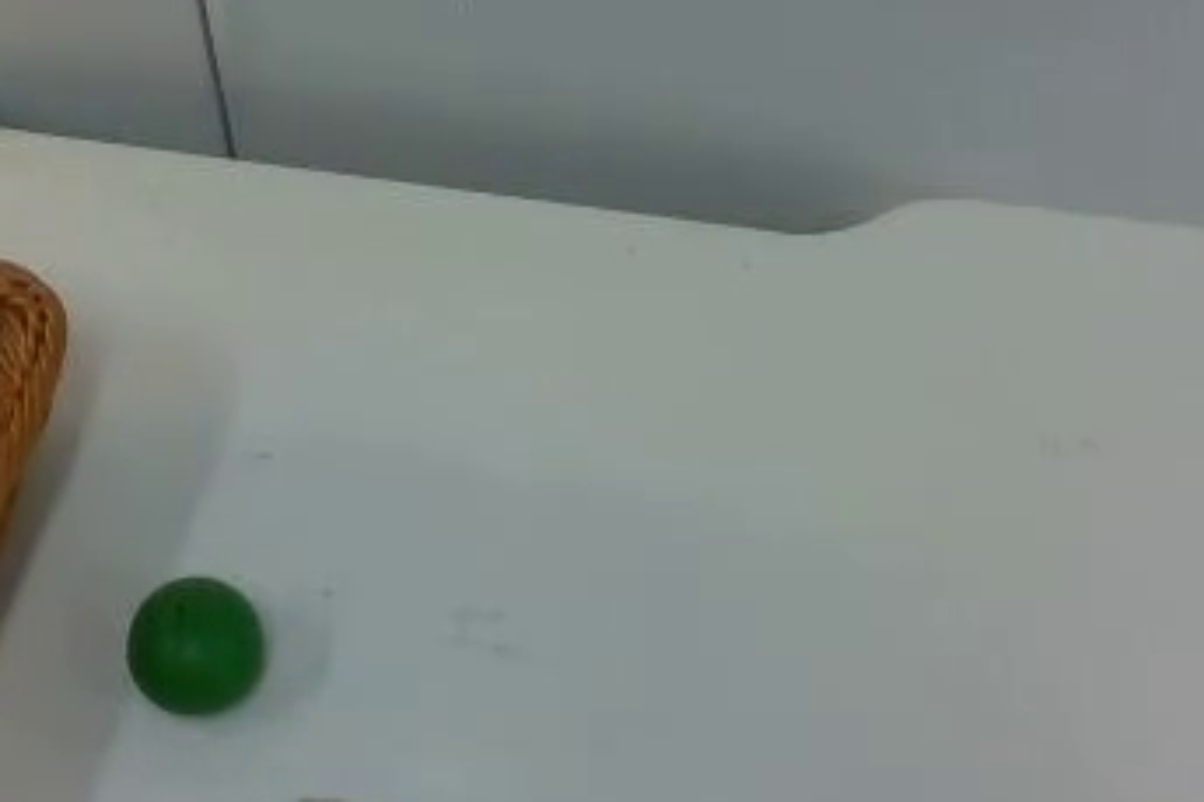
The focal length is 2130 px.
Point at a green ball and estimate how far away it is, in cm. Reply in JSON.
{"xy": [201, 635], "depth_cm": 66.7}
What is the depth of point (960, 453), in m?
0.742
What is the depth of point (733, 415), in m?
0.759
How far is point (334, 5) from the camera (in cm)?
82.3
